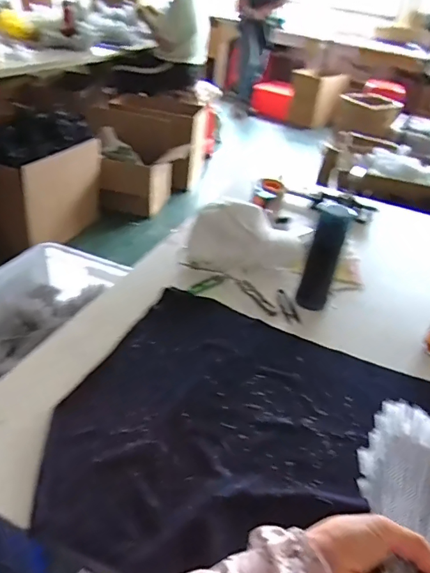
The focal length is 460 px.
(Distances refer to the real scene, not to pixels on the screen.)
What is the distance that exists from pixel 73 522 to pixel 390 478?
0.34m

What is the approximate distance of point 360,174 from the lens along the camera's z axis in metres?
1.36

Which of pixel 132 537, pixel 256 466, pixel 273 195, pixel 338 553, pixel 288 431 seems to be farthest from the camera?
pixel 273 195

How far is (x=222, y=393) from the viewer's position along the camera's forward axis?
2.256 feet

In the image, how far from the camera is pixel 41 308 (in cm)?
126.1

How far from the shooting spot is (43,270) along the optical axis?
136.5 cm

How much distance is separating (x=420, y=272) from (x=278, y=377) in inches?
28.63

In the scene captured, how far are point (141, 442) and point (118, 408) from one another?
0.06m

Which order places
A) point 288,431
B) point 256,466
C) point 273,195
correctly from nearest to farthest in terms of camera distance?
point 256,466 < point 288,431 < point 273,195

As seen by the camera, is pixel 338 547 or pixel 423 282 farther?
pixel 423 282

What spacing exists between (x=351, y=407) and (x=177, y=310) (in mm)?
331

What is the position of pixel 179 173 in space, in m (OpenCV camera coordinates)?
(-0.216, -0.694, 2.852)

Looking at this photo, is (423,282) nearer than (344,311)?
No

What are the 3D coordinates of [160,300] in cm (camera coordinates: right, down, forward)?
(-9.9, 2.5, 85.0)

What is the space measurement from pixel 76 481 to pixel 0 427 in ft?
0.45

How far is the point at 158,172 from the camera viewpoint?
8.514 feet

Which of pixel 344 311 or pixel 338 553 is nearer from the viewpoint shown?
pixel 338 553

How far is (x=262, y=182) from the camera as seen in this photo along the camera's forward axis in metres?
1.26

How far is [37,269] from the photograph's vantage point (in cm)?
135.9

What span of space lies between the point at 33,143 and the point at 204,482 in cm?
173.6

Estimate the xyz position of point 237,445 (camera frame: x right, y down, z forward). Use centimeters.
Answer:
(3.0, 21.2, 61.7)

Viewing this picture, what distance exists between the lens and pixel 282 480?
586 millimetres

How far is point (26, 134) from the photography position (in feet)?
6.16
